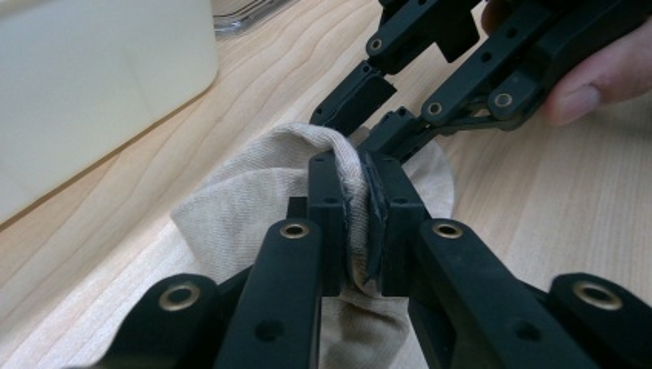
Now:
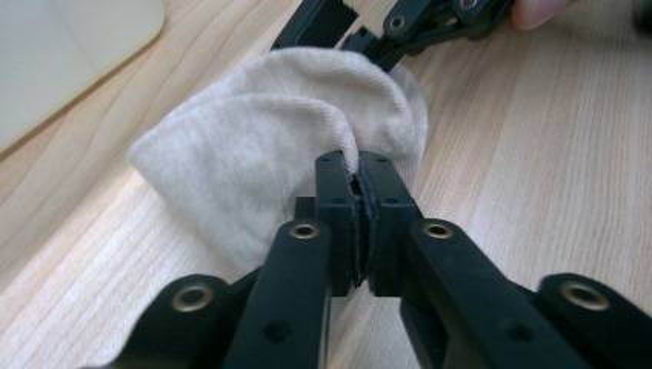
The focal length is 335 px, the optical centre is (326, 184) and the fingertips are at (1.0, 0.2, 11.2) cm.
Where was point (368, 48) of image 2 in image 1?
[404, 127]
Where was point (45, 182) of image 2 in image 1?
[94, 216]
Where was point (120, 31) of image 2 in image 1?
[178, 84]
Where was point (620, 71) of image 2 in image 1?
[642, 158]
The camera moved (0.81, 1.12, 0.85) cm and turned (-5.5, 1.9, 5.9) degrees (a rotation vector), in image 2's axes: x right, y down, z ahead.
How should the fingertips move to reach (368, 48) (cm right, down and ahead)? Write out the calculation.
Same point in image 1: (404, 127)
Lens distortion: small
Corrected for the turn = (404, 127) rotated by (5.5, -1.9, -5.9) degrees = (386, 86)
Parallax in y = 86 - 48 = 38 px
Pixels from centre = 86 - 184 = -98 px
Depth = (focal length * move down - pixels from centre * move ahead) / parallax = (335 * 1.12 - (-98) * 0.85) / 38 = (375.2 - (-83.3)) / 38 = 458.5 / 38 = 12.1 cm
Right of the camera = (x - centre x) * depth / focal length = (368 - 326) * 12.1 / 335 = 1.5 cm
Down from the camera = (y - centre y) * depth / focal length = (48 - 184) * 12.1 / 335 = -4.9 cm
Offset = (right, down, depth) - fingertips = (1.5, -4.9, 12.1) - (1.0, 0.2, 11.2) = (0.5, -5.1, 0.9) cm
Between the fingers? no
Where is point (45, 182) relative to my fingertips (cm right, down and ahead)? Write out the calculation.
Same point in image 1: (94, 216)
Lens distortion: small
Corrected for the turn = (94, 216) rotated by (5.5, -1.9, -5.9) degrees = (82, 209)
Parallax in x = 82 - 45 = 37 px
Pixels from centre = 82 - 326 = -244 px
Depth = (focal length * move right - pixels from centre * move ahead) / parallax = (335 * 0.81 - (-244) * 0.85) / 37 = (271.35 - (-207.4)) / 37 = 478.75 / 37 = 12.9 cm
Right of the camera: about -11.0 cm
Down from the camera: about -0.1 cm
Offset = (right, down, depth) - fingertips = (-11.0, -0.1, 12.9) - (1.0, 0.2, 11.2) = (-12.0, -0.3, 1.7) cm
Between the fingers? no
